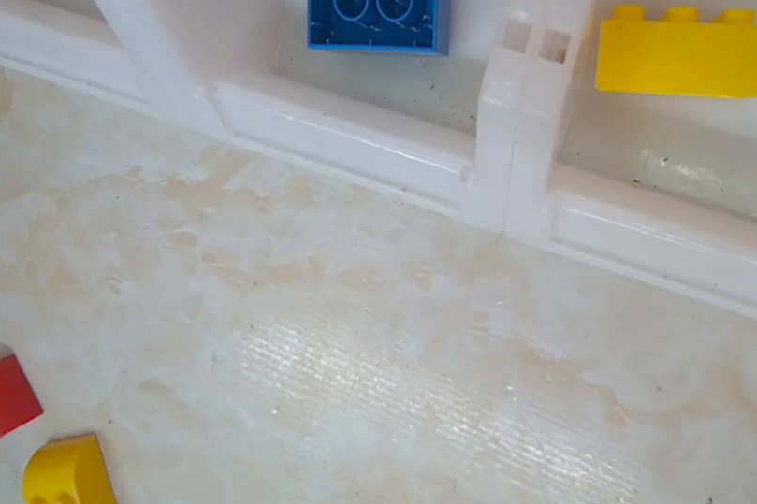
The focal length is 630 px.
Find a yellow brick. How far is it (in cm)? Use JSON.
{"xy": [678, 54], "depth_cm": 18.6}
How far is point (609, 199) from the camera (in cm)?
19.4
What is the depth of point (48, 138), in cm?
28.9
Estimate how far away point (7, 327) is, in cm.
31.2
